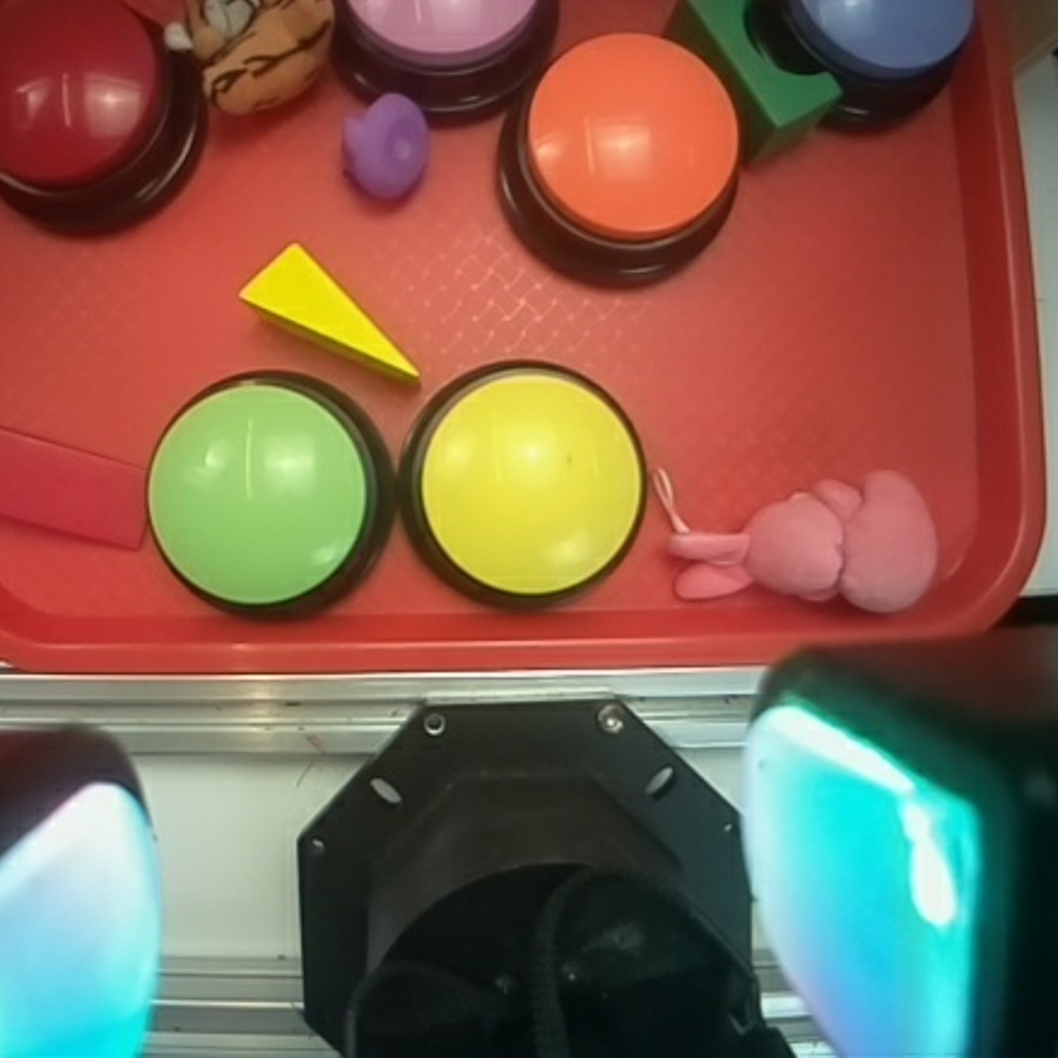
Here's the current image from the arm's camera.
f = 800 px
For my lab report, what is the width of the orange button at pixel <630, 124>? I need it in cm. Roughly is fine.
Looks like 7 centimetres.
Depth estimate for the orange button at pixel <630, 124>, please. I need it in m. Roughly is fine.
The depth is 0.26 metres.
